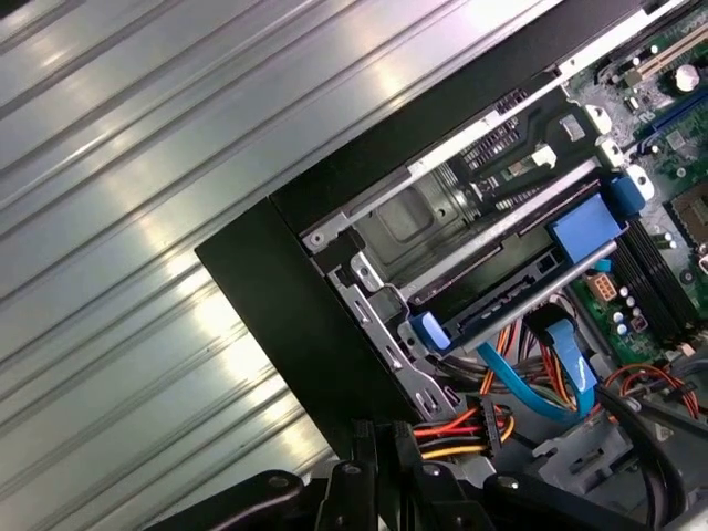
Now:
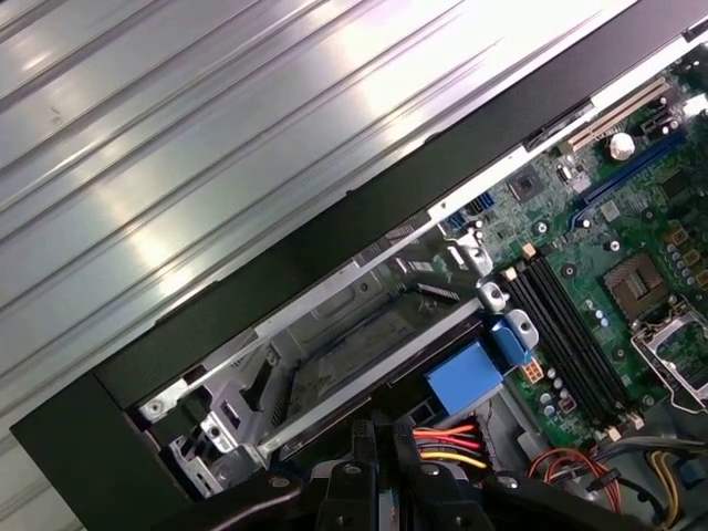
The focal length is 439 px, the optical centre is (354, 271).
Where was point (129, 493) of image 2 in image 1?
[298, 312]
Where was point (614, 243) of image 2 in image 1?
[680, 170]
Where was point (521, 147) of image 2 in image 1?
[641, 10]
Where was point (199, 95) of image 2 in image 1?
[287, 35]
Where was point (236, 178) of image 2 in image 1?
[320, 111]
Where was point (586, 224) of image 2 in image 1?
[655, 149]
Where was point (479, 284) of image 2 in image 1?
[598, 142]
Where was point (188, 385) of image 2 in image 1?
[347, 218]
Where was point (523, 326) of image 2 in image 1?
[640, 180]
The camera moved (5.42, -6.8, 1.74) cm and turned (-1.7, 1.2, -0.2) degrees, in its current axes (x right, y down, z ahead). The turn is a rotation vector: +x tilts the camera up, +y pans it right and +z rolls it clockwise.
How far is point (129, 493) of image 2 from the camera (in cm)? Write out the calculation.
Same point in image 1: (298, 312)
Lens distortion: small
Without the rotation = (298, 312) rotated by (1.7, -1.2, 0.2) degrees = (289, 299)
Disparity in y = 299 − 493 = -194 px
Pixels from centre = 299 − 271 = 28 px
Depth = (focal length × move down − pixels from centre × move ahead) ÷ disparity = (439 × (-6.8) − 28 × 1.74) ÷ (-194) = (-2985.2 − 48.72) ÷ (-194) = -3033.92 ÷ (-194) = 15.6 cm
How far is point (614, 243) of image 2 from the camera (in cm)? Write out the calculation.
Same point in image 1: (680, 170)
Lens distortion: small
Without the rotation = (680, 170) rotated by (1.7, -1.2, 0.2) degrees = (669, 159)
Disparity in y = 159 − 243 = -84 px
Pixels from centre = 159 − 271 = -112 px
Depth = (focal length × move down − pixels from centre × move ahead) ÷ disparity = (439 × (-6.8) − (-112) × 1.74) ÷ (-84) = (-2985.2 − (-194.88)) ÷ (-84) = -2790.32 ÷ (-84) = 33.2 cm
